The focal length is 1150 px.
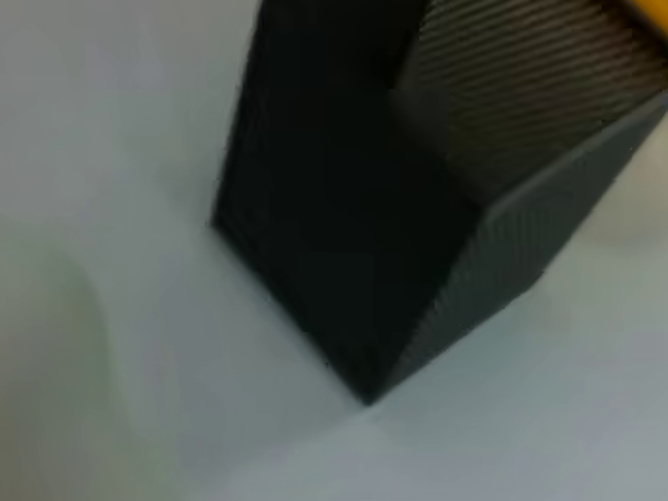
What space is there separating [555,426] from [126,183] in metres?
0.15

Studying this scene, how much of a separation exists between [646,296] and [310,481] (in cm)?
13.1

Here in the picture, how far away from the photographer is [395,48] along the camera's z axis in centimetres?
33.1

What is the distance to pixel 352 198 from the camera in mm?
269

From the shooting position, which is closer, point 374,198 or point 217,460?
point 374,198

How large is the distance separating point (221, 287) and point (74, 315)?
43 millimetres

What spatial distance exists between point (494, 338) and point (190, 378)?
9.4cm

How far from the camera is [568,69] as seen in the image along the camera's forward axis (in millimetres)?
298

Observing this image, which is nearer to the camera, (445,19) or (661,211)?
(445,19)

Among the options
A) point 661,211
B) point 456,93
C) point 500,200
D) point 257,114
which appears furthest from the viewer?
point 661,211

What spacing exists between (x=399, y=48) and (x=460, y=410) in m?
0.11

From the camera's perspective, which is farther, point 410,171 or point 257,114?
point 257,114

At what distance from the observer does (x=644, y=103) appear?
261 millimetres

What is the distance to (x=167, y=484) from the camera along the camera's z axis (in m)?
0.30

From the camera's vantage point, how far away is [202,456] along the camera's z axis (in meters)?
0.31

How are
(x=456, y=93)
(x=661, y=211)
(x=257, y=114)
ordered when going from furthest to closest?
(x=661, y=211)
(x=456, y=93)
(x=257, y=114)

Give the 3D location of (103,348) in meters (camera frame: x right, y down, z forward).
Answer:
(-0.063, 0.027, 0.319)

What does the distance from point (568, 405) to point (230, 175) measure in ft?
0.40

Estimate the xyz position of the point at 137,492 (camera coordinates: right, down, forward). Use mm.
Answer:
(-50, 62, 301)

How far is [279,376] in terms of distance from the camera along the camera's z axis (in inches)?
12.92

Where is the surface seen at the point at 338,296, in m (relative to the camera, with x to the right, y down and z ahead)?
(0.001, 0.012, 0.300)

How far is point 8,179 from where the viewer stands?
1.111 feet

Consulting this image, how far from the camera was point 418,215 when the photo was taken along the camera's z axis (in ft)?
0.82
